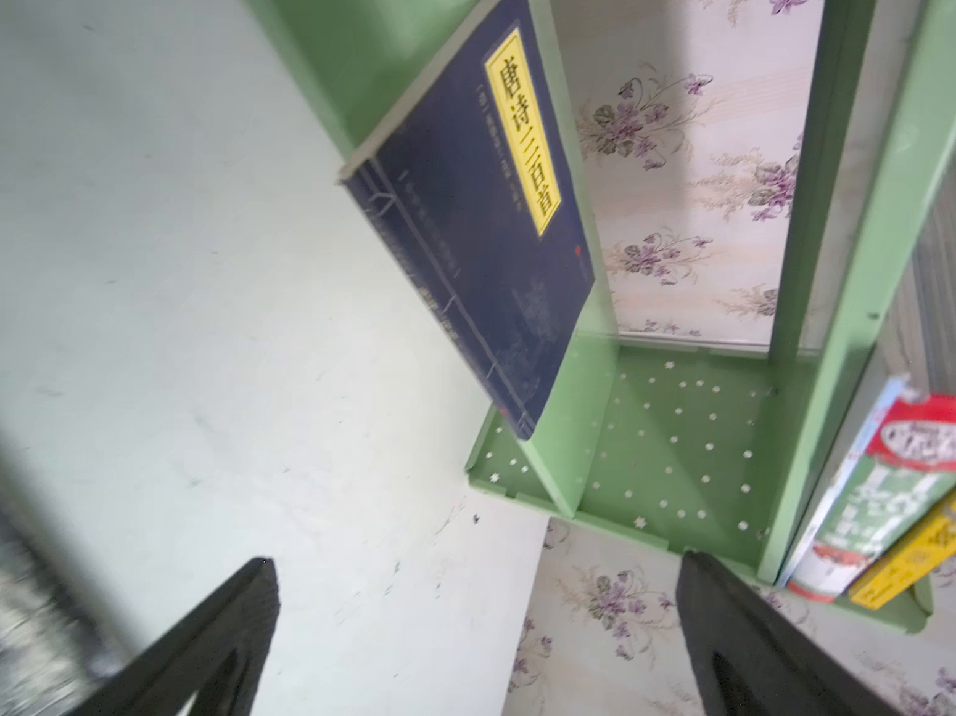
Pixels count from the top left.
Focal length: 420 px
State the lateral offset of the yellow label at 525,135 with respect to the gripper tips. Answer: 0.022 m right, more or less.
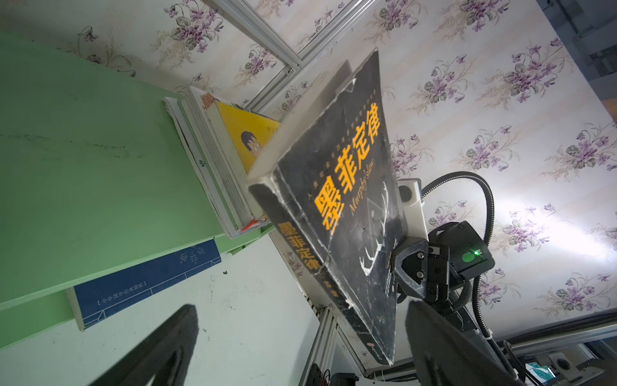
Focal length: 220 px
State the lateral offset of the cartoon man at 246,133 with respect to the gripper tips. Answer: 0.077 m left, more or less.
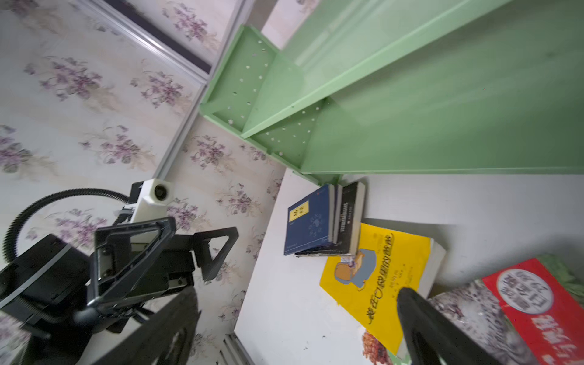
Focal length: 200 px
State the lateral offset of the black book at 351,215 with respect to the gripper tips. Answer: 0.116 m right, more or less.
